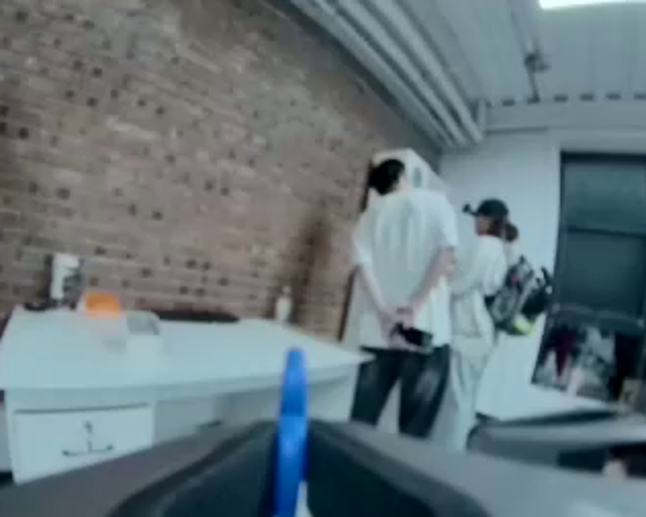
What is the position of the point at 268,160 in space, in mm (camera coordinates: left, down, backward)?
(262, -491, -1477)

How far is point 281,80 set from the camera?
58.28 inches

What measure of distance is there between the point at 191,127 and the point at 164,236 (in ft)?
1.537

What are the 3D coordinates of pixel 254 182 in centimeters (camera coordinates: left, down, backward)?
(32.3, -36.5, -142.7)

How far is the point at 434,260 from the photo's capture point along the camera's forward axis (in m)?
1.164

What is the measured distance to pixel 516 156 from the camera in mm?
2667

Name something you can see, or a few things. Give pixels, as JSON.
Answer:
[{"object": "scissors", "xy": [287, 432]}]

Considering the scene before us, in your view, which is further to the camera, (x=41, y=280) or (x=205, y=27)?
(x=205, y=27)

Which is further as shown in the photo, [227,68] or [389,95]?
[389,95]

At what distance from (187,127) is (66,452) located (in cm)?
118.7

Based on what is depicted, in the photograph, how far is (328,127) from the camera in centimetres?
177.3

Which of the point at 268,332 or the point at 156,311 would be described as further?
the point at 268,332

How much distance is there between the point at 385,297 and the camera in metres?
1.233

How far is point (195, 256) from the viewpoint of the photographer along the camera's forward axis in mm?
1230

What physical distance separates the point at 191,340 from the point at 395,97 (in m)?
2.373

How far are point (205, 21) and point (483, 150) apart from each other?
2.722 m

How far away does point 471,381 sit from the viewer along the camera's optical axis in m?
1.373

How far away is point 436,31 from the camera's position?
6.510ft
